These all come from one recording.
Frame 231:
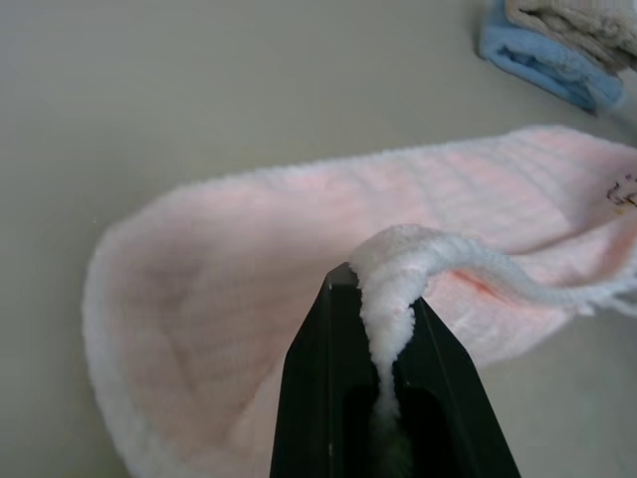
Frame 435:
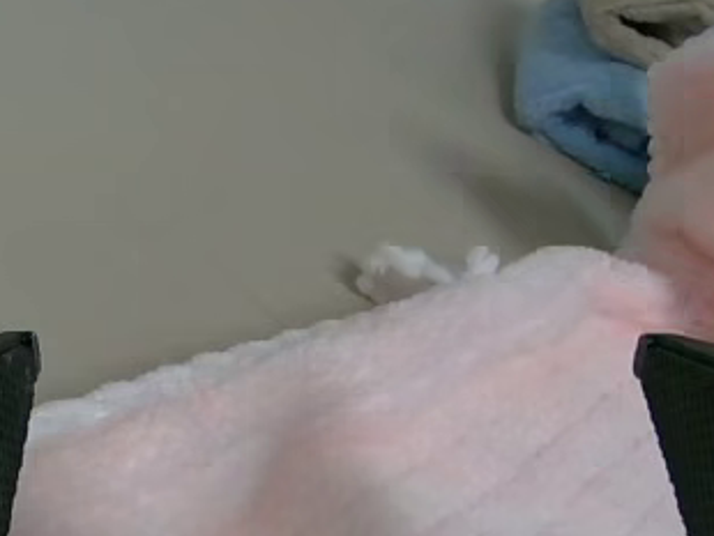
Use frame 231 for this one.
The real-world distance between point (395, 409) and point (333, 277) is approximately 2.6 cm.
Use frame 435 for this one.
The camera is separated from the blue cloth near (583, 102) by 35.5 cm.
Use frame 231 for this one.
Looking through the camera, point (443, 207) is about 21.8 cm away.
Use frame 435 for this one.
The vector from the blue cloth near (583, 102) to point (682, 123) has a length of 10.3 cm.
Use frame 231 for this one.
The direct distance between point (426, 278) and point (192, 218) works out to 11.8 cm.
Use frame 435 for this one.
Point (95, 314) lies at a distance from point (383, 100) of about 17.9 cm.
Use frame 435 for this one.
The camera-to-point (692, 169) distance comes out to 25.3 cm.
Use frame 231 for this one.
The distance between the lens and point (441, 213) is 21.1 cm.
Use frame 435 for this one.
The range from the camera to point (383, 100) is 32.7 cm.
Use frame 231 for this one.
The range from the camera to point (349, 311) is 6.9 cm.
